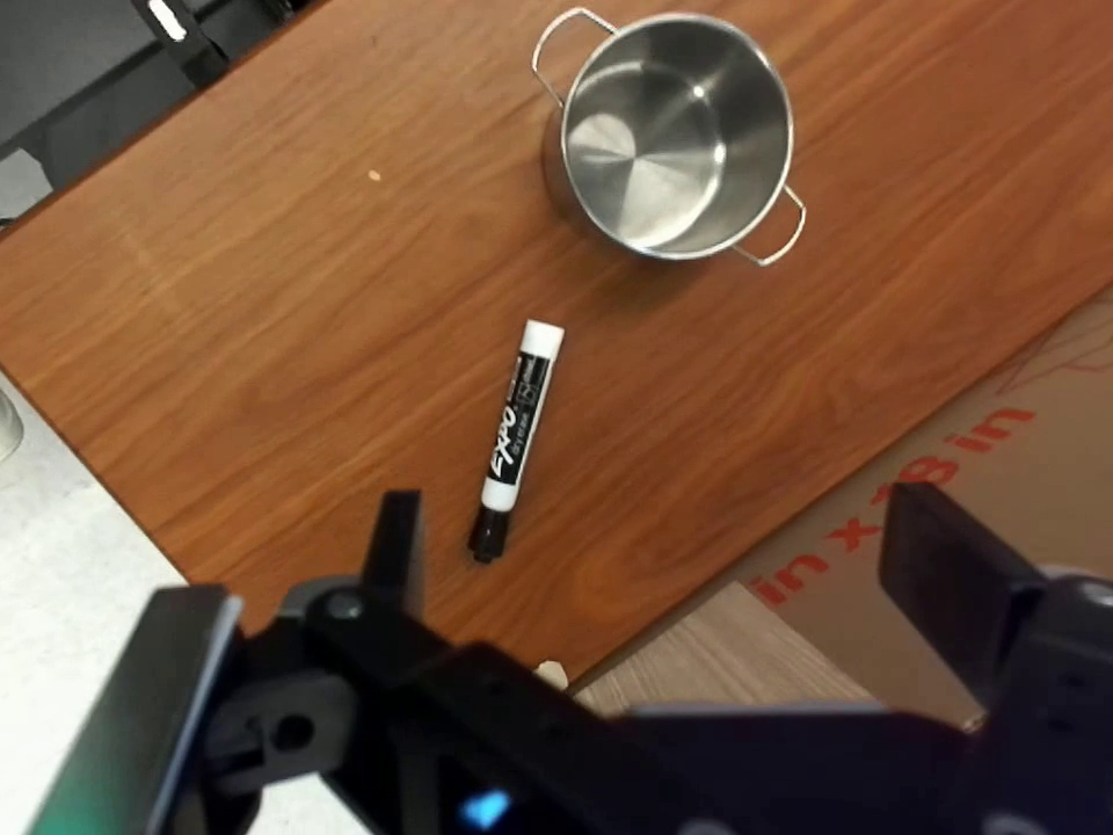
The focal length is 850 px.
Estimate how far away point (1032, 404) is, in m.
0.398
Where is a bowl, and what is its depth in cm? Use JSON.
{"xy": [671, 140], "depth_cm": 39.3}
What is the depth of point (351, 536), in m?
0.413
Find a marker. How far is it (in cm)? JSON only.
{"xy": [518, 419], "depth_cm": 40.1}
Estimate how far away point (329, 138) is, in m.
0.384
